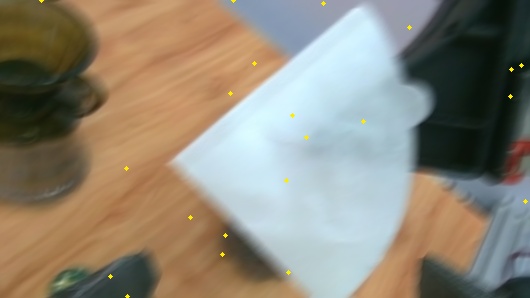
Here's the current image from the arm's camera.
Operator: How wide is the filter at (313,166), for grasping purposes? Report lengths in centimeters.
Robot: 11 cm
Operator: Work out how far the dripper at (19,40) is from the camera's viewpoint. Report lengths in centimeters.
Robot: 40 cm
